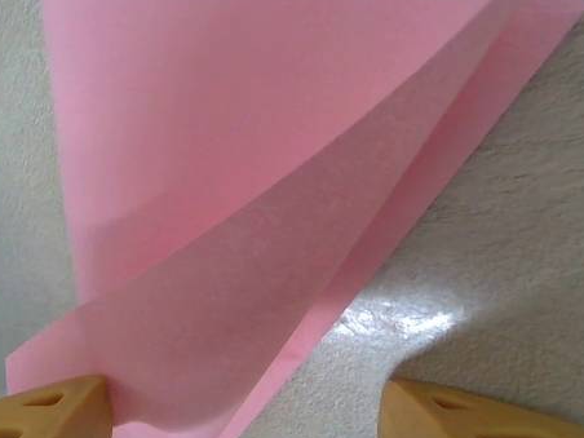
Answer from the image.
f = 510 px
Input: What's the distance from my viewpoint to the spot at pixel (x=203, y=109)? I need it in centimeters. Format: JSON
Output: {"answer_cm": 8}
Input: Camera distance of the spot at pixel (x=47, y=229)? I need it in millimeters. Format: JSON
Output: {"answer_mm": 122}
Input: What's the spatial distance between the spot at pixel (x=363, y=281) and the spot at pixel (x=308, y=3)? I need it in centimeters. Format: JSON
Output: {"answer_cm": 4}
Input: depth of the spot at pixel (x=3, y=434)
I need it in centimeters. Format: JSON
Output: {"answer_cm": 7}
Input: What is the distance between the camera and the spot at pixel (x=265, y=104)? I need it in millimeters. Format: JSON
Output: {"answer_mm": 77}
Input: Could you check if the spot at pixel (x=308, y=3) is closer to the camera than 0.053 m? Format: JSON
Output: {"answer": false}
